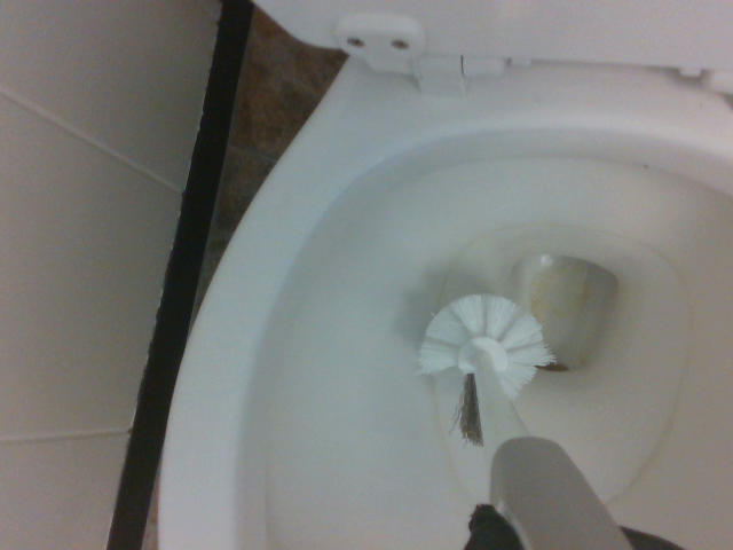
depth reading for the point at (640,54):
28.4 cm
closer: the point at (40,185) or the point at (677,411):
the point at (677,411)
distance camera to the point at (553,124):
33.7 cm
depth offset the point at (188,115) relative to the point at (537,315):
19.0 cm
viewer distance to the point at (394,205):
42.2 cm
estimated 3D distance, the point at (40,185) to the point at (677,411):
49.4 cm
